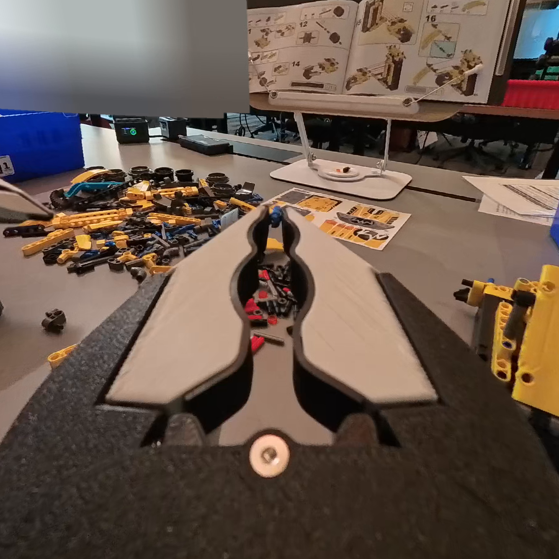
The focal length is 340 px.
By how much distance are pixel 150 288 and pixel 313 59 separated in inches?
19.12

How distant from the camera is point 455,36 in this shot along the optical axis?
1.292ft

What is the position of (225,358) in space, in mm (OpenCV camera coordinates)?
(-11, 16, 74)

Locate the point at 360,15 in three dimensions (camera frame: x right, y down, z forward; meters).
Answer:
(0.111, -0.360, 0.422)

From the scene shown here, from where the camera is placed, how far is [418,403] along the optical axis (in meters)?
0.067

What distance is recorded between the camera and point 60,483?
0.185ft

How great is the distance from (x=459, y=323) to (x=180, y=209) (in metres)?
0.338

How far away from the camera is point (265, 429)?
0.199 m

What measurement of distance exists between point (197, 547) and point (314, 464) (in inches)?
0.73

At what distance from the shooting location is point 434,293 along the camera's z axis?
0.311 m

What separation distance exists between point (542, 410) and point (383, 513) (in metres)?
0.169

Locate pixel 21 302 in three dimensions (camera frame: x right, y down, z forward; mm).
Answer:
(-216, 17, 287)

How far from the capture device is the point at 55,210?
0.446m

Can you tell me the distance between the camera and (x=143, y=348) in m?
0.076

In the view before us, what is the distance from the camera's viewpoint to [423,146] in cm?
382.0

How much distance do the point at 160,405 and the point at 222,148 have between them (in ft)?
2.431

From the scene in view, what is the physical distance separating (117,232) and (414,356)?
14.83 inches

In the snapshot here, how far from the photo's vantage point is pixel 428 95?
0.416 m
